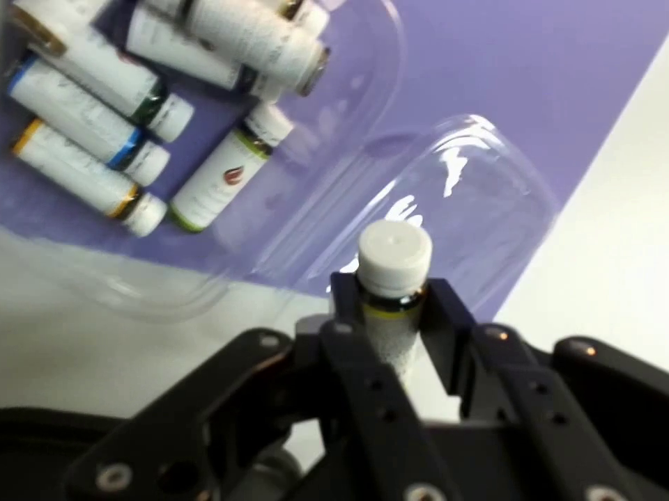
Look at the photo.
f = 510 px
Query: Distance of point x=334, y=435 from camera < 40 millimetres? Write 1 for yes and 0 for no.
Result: 0
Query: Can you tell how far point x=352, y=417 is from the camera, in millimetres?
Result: I'd say 89 millimetres.
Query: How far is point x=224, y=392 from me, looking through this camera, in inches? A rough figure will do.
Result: 4 inches, roughly.
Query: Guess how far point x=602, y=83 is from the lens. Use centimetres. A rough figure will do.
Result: It's about 30 centimetres away.
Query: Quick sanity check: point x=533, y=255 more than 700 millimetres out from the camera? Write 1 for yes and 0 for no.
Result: 0
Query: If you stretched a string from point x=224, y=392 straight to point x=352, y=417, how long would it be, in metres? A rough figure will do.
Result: It comes to 0.03 metres.
